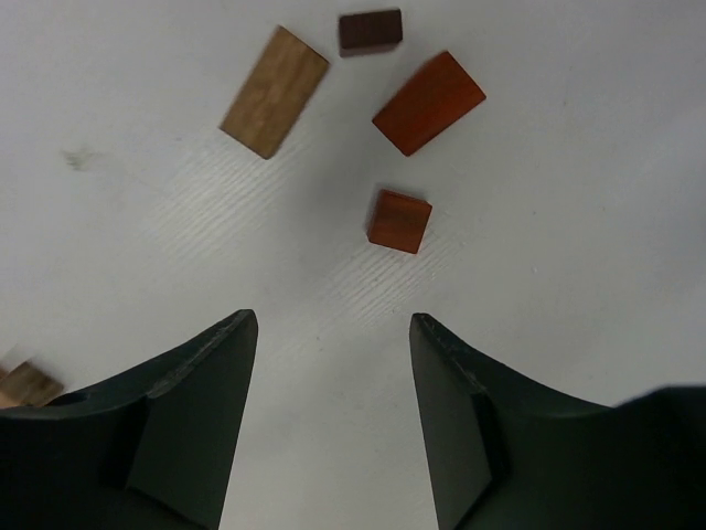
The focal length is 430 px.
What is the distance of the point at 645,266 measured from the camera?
271mm

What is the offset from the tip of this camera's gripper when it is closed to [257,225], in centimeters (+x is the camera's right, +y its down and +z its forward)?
(-4.7, -4.4, 10.1)

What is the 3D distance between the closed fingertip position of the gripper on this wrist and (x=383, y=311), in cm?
12.6

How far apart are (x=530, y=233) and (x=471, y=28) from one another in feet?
0.392

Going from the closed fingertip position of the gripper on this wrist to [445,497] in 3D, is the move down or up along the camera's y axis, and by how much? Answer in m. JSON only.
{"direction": "down", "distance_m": 0.035}

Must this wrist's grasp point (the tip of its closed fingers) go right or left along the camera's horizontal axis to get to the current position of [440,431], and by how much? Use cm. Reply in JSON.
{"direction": "right", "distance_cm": 2.8}

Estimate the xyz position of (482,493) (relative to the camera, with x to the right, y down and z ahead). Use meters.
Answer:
(0.022, 0.037, 0.072)

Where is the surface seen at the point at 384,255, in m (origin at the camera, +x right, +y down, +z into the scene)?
(0.022, -0.010, 0.260)

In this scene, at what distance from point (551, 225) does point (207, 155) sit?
20.4 cm

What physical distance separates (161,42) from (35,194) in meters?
0.111

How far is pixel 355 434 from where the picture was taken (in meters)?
0.302

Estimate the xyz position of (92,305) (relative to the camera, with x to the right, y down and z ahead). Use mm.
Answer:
(-157, 20, 261)

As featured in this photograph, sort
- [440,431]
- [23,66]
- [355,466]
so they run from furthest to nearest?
[355,466], [23,66], [440,431]

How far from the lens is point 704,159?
0.251 m

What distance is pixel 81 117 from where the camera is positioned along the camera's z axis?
22.7 centimetres

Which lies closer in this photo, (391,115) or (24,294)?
(391,115)

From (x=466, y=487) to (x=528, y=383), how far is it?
2.4 cm

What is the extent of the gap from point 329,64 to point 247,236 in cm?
10.4

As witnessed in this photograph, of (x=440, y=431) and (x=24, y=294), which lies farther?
(x=24, y=294)

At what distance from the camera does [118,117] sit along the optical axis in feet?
0.748

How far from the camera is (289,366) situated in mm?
282

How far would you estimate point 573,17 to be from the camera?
223 millimetres

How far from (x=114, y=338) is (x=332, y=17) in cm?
22.7

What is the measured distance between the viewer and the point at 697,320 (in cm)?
28.6

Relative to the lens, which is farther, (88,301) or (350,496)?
(350,496)

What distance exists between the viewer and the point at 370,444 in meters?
0.306

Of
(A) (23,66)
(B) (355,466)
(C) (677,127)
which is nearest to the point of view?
(A) (23,66)
